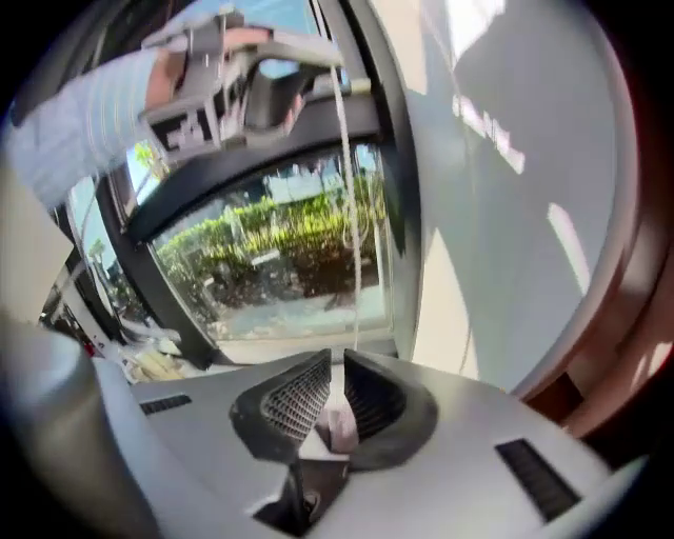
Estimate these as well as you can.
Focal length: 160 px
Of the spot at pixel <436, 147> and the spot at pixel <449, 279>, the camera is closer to the spot at pixel <436, 147>.
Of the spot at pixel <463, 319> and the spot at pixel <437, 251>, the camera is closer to the spot at pixel <463, 319>.
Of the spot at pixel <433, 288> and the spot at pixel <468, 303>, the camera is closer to the spot at pixel <468, 303>.
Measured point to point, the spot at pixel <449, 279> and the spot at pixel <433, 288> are 6 cm apart.
